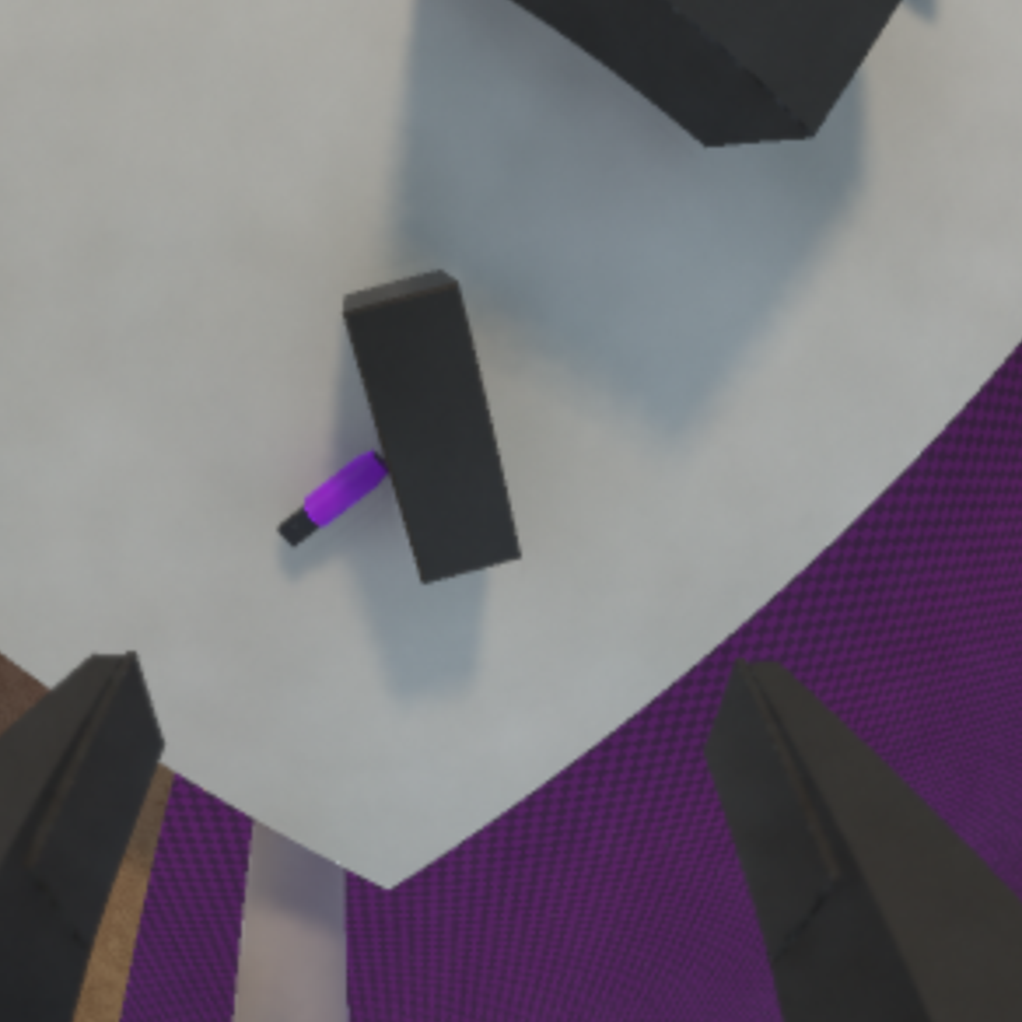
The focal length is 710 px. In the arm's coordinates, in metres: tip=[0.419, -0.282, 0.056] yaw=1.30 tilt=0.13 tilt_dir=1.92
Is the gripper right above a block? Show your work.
Block: at (432, 421)
Going straight down, the gripper lands at: (390, 430)
Gap right in the picture ≈ 0.011 m
Gap up in the picture ≈ 0.002 m
Picture right, in the arm's axes = (cos(yaw), sin(yaw)) = (cos(1.30), sin(1.30)) = (0.267, 0.964)
Picture up, in the arm's axes = (-sin(yaw), cos(yaw)) = (-0.964, 0.267)
Move = gap right × picture right + gap up × picture up = 0.011 × (0.267, 0.964) + 0.002 × (-0.964, 0.267) = (0.001, 0.011) m
New position = tip + move = (0.419, -0.282) + (0.001, 0.011) = (0.420, -0.271) m
Length of the move = √(0.001² + 0.011²) = 0.011 m
Lined up (within 0.02 m)? 0.011 < 0.02, so yes
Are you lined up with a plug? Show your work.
Plug: at (334, 498)
Going straight down, the gripper lands at: (390, 430)
Gap right in the picture ≈ -0.016 m
Gap up in the picture ≈ -0.031 m
Picture right, in the arm's axes = (cos(yaw), sin(yaw)) = (cos(1.30), sin(1.30)) = (0.267, 0.964)
Picture up, in the arm's axes = (-sin(yaw), cos(yaw)) = (-0.964, 0.267)
Move = gap right × picture right + gap up × picture up = -0.016 × (0.267, 0.964) + (-0.031) × (-0.964, 0.267) = (0.026, -0.024) m
New position = tip + move = (0.419, -0.282) + (0.026, -0.024) = (0.445, -0.306) m
Length of the move = √(0.026² + (-0.024)²) = 0.035 m
Lined up (within 0.02 m)? 0.035 ≥ 0.02, so no
